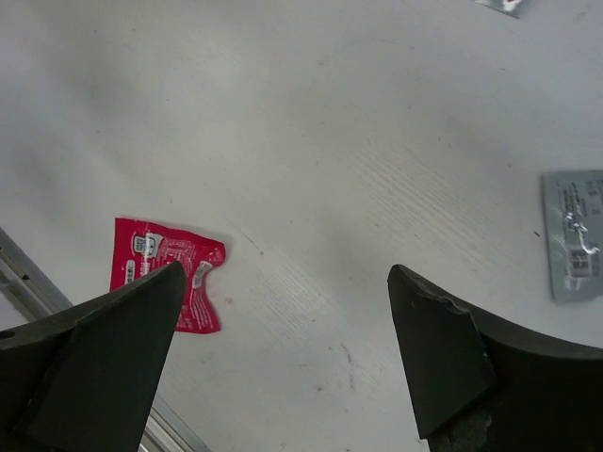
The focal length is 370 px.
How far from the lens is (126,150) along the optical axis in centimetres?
31.8

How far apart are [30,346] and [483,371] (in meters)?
0.087

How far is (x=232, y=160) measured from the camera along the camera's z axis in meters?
0.300

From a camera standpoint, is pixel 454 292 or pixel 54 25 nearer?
pixel 454 292

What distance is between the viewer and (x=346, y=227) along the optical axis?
0.282m

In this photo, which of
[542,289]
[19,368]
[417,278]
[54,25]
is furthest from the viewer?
[54,25]

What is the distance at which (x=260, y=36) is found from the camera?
294mm

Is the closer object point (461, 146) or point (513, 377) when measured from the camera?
point (513, 377)

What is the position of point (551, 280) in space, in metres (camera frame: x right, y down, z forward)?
(0.175, 0.034, 0.255)

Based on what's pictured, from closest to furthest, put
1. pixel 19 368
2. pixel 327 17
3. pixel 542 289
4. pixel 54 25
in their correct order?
pixel 19 368 → pixel 542 289 → pixel 327 17 → pixel 54 25

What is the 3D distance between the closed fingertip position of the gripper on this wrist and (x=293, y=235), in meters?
0.141

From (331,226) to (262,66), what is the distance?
14.0cm

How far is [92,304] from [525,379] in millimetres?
101

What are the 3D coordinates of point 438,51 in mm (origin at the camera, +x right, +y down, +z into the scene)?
(100, -132, 268)

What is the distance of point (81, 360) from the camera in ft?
0.266

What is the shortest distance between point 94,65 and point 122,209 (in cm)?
13.2

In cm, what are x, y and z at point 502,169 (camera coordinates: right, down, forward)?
(14.3, -4.5, 26.0)

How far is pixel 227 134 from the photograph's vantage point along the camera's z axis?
30.0 centimetres

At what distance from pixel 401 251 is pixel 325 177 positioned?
8.1 centimetres

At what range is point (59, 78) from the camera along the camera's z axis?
33.1cm

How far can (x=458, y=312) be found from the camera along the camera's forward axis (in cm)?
9.4

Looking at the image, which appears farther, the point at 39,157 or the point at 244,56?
the point at 39,157

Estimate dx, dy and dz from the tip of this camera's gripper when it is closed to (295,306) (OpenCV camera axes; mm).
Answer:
(1, 42, 141)

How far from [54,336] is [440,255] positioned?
24.7 cm

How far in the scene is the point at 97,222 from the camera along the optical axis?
0.325m

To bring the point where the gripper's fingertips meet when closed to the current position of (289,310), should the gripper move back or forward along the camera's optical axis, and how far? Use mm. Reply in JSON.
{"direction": "forward", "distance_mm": 142}

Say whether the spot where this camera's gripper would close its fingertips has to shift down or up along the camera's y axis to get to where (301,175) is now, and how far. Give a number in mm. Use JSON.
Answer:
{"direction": "up", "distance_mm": 60}
